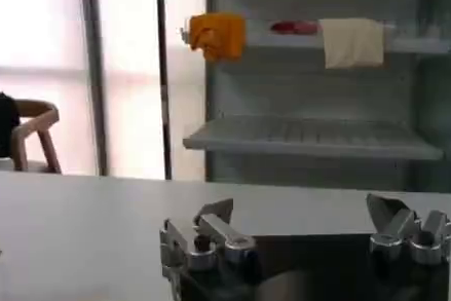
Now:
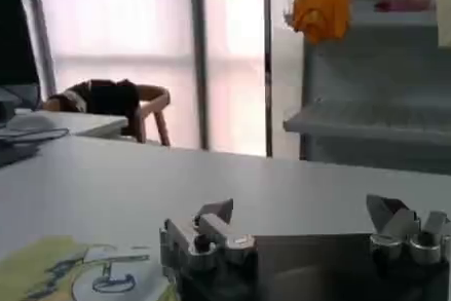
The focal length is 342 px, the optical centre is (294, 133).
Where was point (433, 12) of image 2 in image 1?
[319, 37]
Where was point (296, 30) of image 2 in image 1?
[193, 48]
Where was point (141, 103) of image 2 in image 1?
[21, 120]
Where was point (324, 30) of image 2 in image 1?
[220, 49]
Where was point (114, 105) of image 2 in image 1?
out of view
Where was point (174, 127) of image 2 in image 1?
[64, 147]
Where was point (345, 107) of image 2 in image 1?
[247, 122]
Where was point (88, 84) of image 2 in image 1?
out of view
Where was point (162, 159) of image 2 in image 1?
[34, 187]
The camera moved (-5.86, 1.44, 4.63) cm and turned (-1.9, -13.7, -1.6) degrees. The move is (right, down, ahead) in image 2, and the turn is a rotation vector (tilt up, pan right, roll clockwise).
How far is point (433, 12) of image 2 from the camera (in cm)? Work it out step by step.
In image 1: (319, 37)
Lens distortion: small
Without the rotation = (319, 37) rotated by (1.9, 13.7, 1.6) degrees = (408, 21)
Parallax in x = 408 - 433 = -25 px
Pixels from centre = 408 - 294 = 114 px
Depth = (focal length * move right - pixels from centre * move ahead) / parallax = (342 * (-5.86) - 114 * 4.63) / (-25) = (-2004.12 - 527.82) / (-25) = -2531.94 / (-25) = 101.3 cm
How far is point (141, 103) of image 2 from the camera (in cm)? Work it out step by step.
In image 1: (21, 120)
Lens distortion: small
Without the rotation = (21, 120) rotated by (1.9, 13.7, 1.6) degrees = (135, 106)
Parallax in x = 135 - 141 = -6 px, too small to triangulate
Depth ~ 197.0 cm
